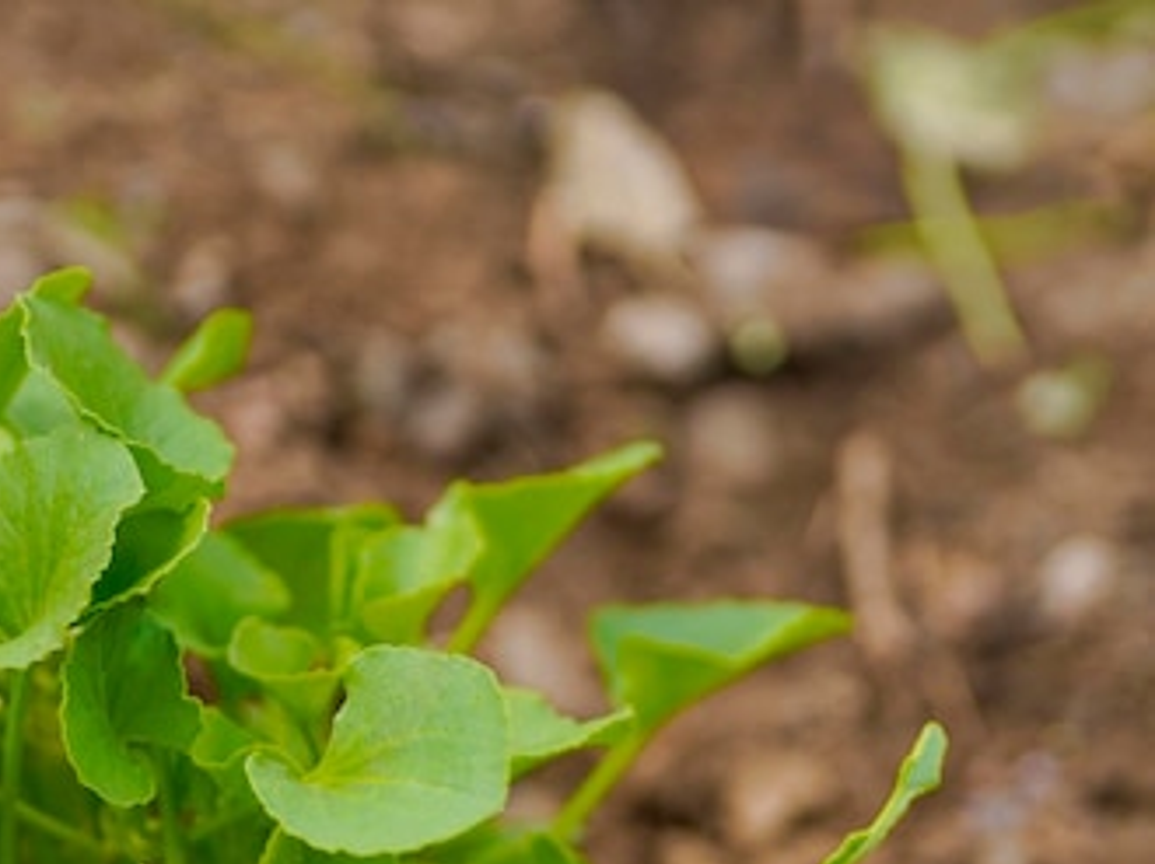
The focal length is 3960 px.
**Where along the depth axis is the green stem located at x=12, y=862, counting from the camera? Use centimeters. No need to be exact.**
Roughly 49 centimeters

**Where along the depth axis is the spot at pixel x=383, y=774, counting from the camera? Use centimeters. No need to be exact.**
Roughly 45 centimeters

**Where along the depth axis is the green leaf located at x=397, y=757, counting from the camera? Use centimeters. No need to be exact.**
Roughly 45 centimeters

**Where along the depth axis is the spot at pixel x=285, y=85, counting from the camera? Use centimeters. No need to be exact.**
Roughly 73 centimeters

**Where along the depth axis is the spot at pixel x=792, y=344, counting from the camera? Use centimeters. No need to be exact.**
Roughly 72 centimeters

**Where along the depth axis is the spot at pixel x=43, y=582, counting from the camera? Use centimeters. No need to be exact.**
Roughly 46 centimeters

